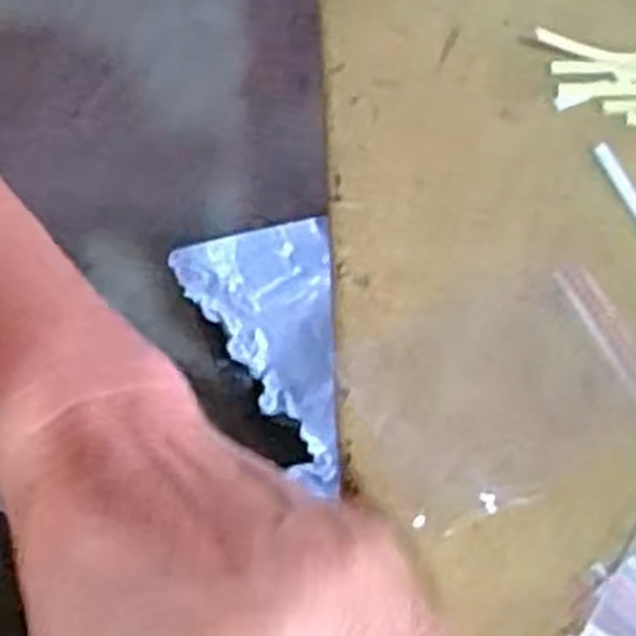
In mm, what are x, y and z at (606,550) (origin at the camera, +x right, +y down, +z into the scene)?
(86, 69, 286)

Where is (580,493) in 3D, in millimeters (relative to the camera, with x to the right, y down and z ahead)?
(81, 54, 297)

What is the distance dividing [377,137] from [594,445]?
0.142m

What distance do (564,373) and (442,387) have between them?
0.139ft

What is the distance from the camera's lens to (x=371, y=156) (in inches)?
14.48

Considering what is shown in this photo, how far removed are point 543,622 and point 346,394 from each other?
93 millimetres

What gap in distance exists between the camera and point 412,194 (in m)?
0.361

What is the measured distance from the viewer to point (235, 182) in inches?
52.08

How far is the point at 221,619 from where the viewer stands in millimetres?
183

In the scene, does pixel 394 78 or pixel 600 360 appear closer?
pixel 600 360

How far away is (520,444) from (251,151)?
3.496 ft

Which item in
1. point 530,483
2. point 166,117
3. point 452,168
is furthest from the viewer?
point 166,117

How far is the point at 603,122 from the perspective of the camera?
387 mm

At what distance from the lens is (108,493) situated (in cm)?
21.3

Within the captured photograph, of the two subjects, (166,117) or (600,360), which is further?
(166,117)

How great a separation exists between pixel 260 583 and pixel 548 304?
182 mm

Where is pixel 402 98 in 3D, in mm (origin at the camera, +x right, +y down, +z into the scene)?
(33, -85, 389)

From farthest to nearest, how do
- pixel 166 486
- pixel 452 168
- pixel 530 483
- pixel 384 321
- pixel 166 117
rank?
1. pixel 166 117
2. pixel 452 168
3. pixel 384 321
4. pixel 530 483
5. pixel 166 486

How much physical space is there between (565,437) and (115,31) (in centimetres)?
128.9

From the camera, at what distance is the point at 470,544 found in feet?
0.933

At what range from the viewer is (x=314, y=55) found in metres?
1.336

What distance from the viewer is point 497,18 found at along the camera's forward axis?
0.417 metres
